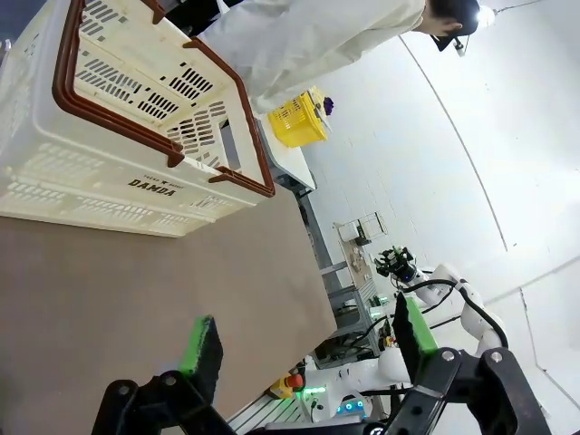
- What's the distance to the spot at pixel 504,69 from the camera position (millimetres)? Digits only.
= 3638
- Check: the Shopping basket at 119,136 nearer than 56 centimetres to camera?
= yep
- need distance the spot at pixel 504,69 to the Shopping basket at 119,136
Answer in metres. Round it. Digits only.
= 5.13
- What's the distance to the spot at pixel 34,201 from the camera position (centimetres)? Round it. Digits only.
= 28
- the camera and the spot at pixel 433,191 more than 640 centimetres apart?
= nope
